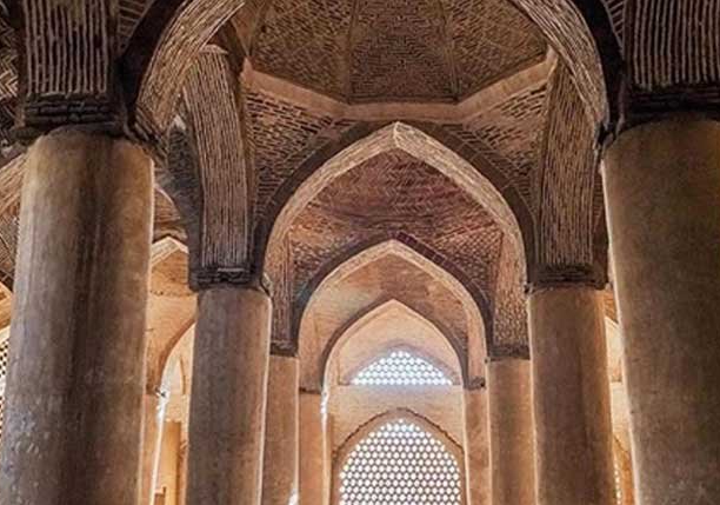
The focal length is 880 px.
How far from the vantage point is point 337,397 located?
66.9ft

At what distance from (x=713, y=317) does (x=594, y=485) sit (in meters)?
3.52

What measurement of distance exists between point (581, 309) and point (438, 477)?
12.3 m

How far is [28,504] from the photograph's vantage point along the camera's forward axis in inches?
183

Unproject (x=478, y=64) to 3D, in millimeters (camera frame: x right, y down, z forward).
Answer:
(1276, -2031, 9459)

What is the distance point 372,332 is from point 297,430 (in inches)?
309

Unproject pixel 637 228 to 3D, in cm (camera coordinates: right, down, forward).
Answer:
(161, -14, 511)

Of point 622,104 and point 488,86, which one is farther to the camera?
point 488,86

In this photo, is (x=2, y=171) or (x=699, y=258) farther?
(x=2, y=171)

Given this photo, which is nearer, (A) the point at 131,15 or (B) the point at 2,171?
(A) the point at 131,15

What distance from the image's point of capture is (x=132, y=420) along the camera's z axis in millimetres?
5059

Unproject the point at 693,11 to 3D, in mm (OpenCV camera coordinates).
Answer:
(2071, -1498, 5434)

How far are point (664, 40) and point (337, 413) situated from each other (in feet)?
51.9

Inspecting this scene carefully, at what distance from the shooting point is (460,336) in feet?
52.4

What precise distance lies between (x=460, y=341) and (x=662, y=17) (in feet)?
35.7

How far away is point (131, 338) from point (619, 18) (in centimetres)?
366

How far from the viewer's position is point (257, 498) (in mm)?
8148

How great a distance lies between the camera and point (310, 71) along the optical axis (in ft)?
31.1

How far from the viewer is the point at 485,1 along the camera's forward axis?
30.3 ft

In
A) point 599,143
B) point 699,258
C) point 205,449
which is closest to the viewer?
point 699,258

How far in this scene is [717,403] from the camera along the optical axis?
15.1 ft

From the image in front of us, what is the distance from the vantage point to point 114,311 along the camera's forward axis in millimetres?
5118

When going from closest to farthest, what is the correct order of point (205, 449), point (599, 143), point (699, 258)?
point (699, 258) → point (599, 143) → point (205, 449)
